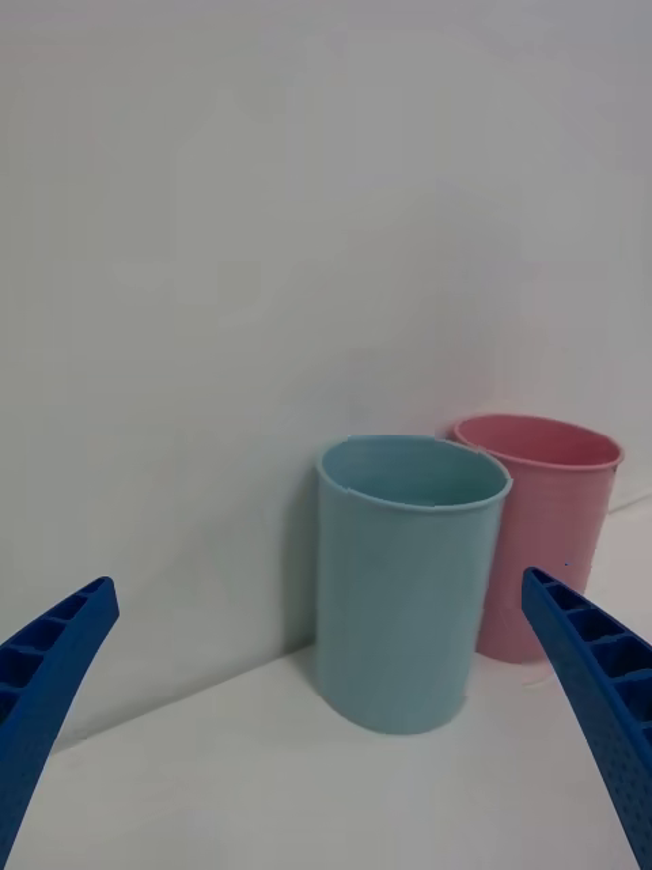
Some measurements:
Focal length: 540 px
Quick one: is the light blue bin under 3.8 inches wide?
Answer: No
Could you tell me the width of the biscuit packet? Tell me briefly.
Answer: I'd need a view that shows the biscuit packet, and this one doesn't.
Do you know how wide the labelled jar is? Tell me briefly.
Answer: No labelled jar in view, so I can't say.
